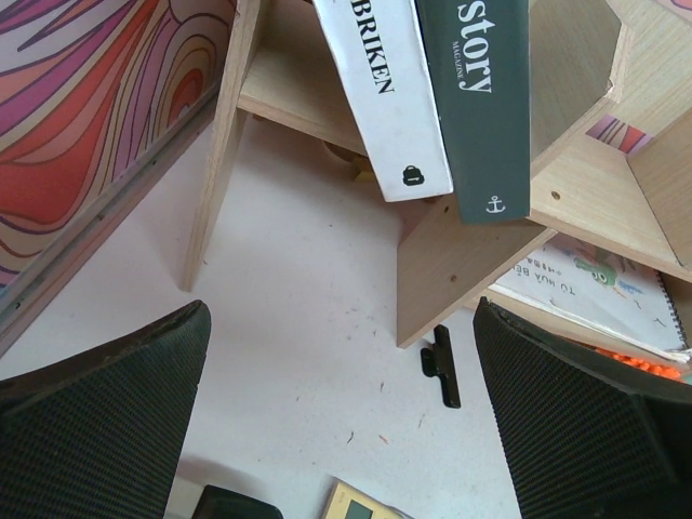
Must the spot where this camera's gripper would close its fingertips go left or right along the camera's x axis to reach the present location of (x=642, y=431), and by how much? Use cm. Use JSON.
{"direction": "right", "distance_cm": 4.7}

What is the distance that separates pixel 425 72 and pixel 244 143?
17.55 inches

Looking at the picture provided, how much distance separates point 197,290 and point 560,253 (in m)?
0.403

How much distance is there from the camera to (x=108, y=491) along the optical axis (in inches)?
3.41

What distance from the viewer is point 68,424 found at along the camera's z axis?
7.4cm

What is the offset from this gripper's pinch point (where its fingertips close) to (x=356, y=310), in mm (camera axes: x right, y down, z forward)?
(14, 43, 355)

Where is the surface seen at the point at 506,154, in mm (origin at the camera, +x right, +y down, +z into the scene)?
(80, -53, 212)

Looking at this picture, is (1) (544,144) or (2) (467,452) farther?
(2) (467,452)

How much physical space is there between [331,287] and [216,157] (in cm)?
25.6

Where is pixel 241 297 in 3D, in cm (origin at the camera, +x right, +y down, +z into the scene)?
(-11.2, 4.2, 45.6)

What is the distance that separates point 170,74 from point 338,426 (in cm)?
46.6

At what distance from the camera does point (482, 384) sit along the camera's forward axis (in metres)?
0.519

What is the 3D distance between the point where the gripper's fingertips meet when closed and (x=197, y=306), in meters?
0.048

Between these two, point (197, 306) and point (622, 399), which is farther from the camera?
point (197, 306)

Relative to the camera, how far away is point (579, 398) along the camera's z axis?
0.269ft

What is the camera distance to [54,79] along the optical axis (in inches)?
13.58

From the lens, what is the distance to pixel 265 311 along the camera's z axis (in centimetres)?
45.8

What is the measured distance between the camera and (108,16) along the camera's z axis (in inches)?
14.59

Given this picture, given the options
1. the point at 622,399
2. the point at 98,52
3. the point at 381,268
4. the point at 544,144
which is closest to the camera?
the point at 622,399

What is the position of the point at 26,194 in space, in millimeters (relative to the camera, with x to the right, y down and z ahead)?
(-288, -59, 378)

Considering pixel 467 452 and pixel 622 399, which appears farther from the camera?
pixel 467 452

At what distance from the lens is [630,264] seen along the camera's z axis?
524mm

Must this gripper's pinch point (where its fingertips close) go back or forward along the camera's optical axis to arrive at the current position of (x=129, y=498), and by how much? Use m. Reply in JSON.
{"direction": "back", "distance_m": 0.055}

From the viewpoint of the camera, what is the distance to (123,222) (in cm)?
44.8

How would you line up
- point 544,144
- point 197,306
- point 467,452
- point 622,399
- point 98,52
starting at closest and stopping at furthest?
point 622,399
point 197,306
point 544,144
point 98,52
point 467,452

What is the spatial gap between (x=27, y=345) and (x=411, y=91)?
14.53 inches

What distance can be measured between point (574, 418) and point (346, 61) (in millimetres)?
157
